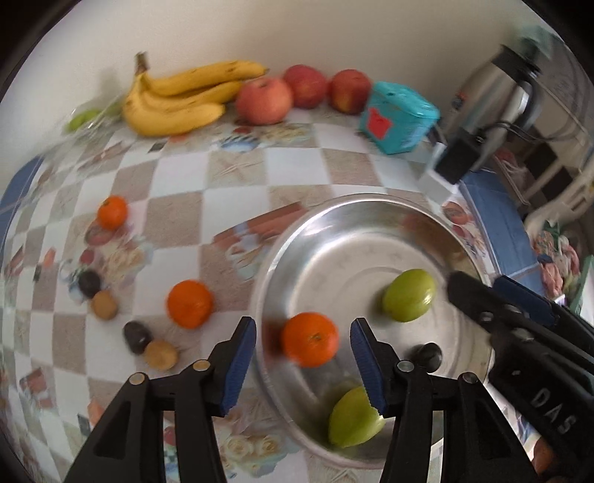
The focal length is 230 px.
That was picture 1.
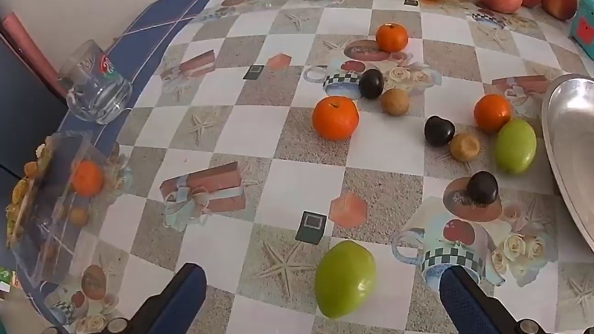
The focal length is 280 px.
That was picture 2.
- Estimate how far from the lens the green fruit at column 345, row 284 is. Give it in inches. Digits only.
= 6
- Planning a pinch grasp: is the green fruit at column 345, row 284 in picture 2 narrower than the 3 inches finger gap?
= Yes
